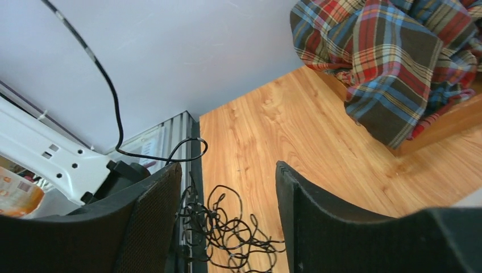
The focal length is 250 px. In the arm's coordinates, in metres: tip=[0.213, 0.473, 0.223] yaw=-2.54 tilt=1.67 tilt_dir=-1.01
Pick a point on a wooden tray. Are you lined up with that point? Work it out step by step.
Wooden tray: at (462, 116)
Where the gripper would land, going straight down: below the image
Error right in the image ≈ 0.225 m
Error up in the image ≈ 0.134 m
Image right, in the arm's axes = (cos(yaw), sin(yaw)) = (cos(-2.54), sin(-2.54)) = (-0.824, -0.566)
Image up, in the arm's axes = (-sin(yaw), cos(yaw)) = (0.566, -0.824)
Move = error right × image right + error up × image up = 0.225 × (-0.824, -0.566) + 0.134 × (0.566, -0.824) = (-0.110, -0.238) m
Target = tip + move = (0.213, 0.473) + (-0.110, -0.238) = (0.103, 0.235) m
Length of the move = √((-0.110)² + (-0.238)²) = 0.262 m
Lined up (within 0.02 m)? 0.262 ≥ 0.02, so no
